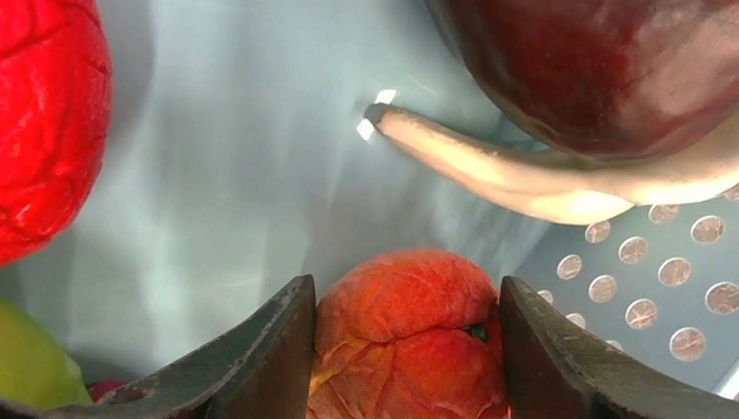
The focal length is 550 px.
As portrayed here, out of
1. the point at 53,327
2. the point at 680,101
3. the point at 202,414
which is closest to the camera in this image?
the point at 202,414

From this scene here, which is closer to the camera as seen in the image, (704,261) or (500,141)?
(704,261)

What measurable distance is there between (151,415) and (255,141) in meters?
0.10

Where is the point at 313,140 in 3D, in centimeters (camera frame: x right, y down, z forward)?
(-1.5, -1.9, 15.6)

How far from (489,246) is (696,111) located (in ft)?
0.28

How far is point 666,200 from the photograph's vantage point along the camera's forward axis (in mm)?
129

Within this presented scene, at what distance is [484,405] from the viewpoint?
12.0 centimetres

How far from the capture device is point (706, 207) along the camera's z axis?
5.69 inches

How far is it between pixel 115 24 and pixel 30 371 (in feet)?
0.26

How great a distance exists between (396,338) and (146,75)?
3.47 inches

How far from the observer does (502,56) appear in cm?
11.4

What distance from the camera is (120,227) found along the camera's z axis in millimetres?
148

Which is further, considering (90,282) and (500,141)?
(500,141)

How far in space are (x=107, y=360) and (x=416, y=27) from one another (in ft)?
0.42

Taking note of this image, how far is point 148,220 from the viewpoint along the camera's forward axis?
0.15 metres

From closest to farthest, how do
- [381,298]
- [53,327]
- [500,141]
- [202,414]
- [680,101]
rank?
1. [202,414]
2. [680,101]
3. [381,298]
4. [53,327]
5. [500,141]

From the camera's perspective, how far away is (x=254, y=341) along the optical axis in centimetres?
10.0

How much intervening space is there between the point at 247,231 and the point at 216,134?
2.9cm

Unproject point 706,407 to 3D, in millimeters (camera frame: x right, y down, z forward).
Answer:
(40, 24, 61)

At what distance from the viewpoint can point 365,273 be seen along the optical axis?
13.7 centimetres

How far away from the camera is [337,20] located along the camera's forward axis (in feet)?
0.48

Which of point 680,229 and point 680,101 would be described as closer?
point 680,101

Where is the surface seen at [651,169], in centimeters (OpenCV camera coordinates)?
(7.0, -1.0, 13.0)
